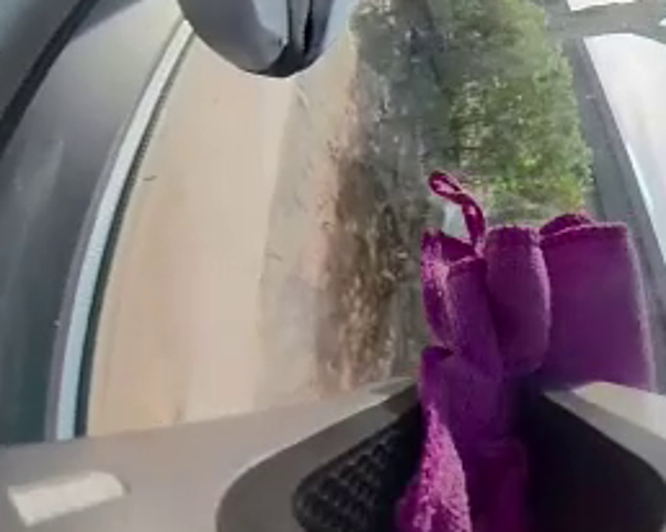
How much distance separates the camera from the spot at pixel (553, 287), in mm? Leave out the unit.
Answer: 96
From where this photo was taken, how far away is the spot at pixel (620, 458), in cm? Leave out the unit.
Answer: 6.1
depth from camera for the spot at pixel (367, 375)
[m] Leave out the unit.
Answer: 1.072
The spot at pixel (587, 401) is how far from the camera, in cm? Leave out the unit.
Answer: 7.9
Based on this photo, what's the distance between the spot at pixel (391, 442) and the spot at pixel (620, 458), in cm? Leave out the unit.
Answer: 4.8
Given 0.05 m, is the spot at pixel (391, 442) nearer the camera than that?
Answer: No
